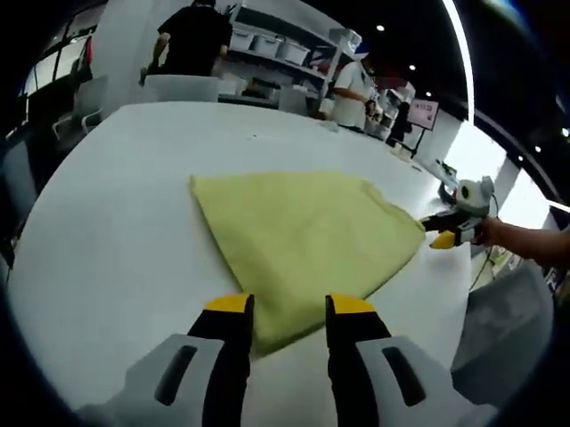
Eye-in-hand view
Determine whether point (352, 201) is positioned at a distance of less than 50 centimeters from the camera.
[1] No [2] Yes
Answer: 2
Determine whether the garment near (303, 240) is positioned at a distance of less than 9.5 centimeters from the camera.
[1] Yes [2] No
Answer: 2
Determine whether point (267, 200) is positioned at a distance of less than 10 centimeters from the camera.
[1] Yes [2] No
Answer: 2
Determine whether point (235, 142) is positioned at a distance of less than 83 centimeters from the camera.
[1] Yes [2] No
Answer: 1
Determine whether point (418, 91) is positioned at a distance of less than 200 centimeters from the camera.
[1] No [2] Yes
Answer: 1
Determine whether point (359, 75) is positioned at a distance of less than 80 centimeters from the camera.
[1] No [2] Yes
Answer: 1
